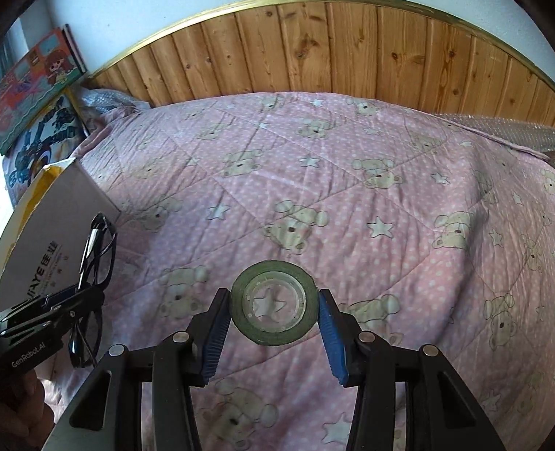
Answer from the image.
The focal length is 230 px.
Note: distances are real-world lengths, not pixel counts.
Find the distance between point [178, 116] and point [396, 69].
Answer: 49.1 cm
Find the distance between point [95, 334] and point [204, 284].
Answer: 16.5 cm
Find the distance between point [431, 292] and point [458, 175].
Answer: 18.8 cm
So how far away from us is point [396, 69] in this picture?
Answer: 30.4 cm
